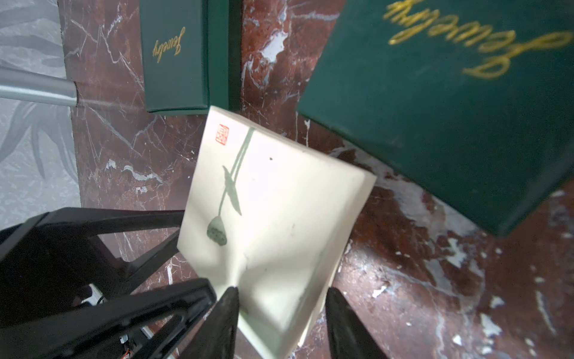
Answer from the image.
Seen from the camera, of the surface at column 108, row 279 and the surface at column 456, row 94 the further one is the surface at column 108, row 279.
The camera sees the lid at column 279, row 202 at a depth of 3.4 in.
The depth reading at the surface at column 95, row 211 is 4.8 in.
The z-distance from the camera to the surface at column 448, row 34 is 2.4 in.
